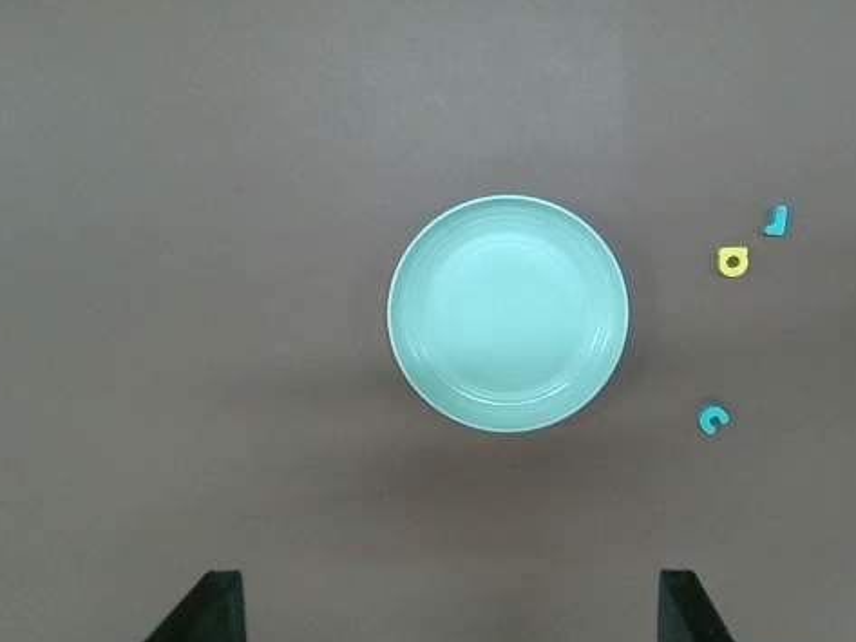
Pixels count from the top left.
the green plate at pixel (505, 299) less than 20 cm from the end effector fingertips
no
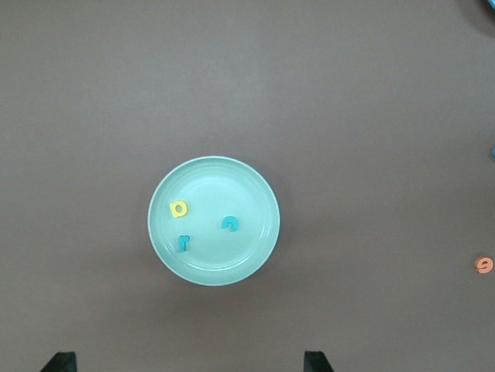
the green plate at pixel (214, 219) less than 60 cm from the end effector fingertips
yes
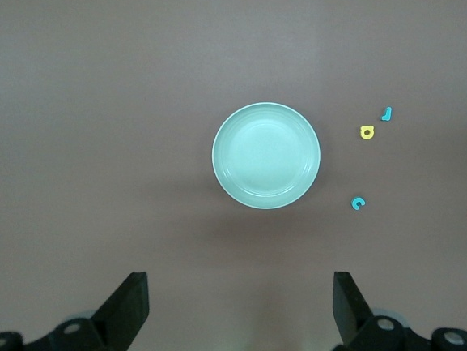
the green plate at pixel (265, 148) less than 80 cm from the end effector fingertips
yes
